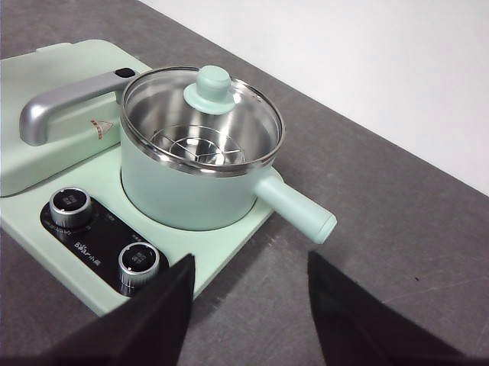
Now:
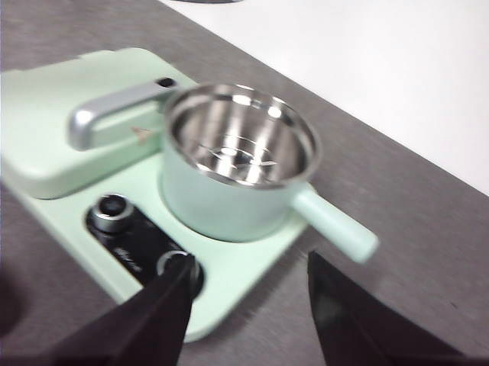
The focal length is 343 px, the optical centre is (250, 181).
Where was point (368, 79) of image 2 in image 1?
[333, 65]
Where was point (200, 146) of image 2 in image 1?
[163, 136]
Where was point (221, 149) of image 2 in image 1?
[185, 140]
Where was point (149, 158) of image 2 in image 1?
[109, 150]
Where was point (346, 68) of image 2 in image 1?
[311, 55]
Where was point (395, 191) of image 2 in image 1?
[361, 174]
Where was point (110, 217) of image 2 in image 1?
[68, 212]
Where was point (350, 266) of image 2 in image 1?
[317, 248]
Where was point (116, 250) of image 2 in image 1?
[74, 245]
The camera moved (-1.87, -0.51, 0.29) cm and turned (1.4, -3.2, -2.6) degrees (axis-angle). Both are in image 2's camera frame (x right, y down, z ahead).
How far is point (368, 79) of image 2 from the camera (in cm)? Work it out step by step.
Match in image 1: (333, 65)
Lens distortion: small
With the camera's turn undone = (333, 65) rotated by (-1.4, 3.2, 2.6) degrees = (358, 77)
Shift in x = 358 − 368 = -10 px
Pixels from centre = 358 − 250 = 108 px
Depth = (focal length × move right − pixels from centre × move ahead) / shift = (343 × (-1.87) − 108 × 0.29) / (-10) = (-641.41 − 31.32) / (-10) = -672.73 / (-10) = 67.3 cm
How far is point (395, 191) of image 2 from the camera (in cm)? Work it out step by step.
Match in image 1: (361, 174)
Lens distortion: small
With the camera's turn undone = (361, 174) rotated by (-1.4, 3.2, 2.6) degrees = (383, 188)
Shift in x = 383 − 395 = -12 px
Pixels from centre = 383 − 250 = 133 px
Depth = (focal length × move right − pixels from centre × move ahead) / shift = (343 × (-1.87) − 133 × 0.29) / (-12) = (-641.41 − 38.57) / (-12) = -679.98 / (-12) = 56.7 cm
